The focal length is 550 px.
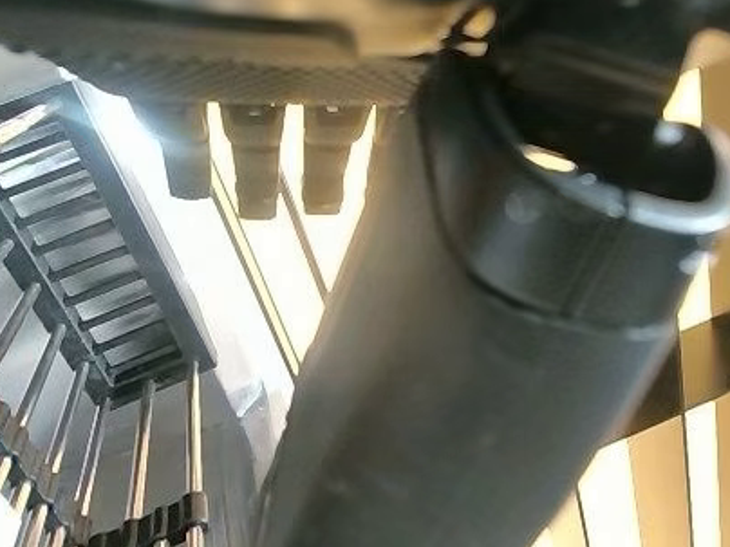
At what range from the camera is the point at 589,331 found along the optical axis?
0.05 m

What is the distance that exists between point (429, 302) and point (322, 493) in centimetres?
3.0

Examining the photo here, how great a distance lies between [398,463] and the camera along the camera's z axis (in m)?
0.06

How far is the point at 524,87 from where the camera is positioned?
0.06m

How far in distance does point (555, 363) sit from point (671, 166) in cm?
2.3

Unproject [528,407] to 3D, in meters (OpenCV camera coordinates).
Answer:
(0.016, 0.013, 0.057)

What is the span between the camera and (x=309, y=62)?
0.07 metres

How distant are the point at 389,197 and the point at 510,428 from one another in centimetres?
2.7

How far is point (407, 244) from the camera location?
2.17 inches

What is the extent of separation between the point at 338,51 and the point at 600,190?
32mm

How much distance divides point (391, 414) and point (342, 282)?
0.051 ft

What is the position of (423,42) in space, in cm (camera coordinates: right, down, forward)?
(0.6, -2.5, 5.9)

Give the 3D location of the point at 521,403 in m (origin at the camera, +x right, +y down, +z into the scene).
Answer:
(0.015, 0.013, 0.057)

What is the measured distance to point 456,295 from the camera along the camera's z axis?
0.173ft

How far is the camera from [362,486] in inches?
2.55

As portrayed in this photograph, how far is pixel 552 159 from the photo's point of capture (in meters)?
0.05

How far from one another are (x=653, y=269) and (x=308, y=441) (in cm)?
4.2

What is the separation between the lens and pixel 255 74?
7.0 cm
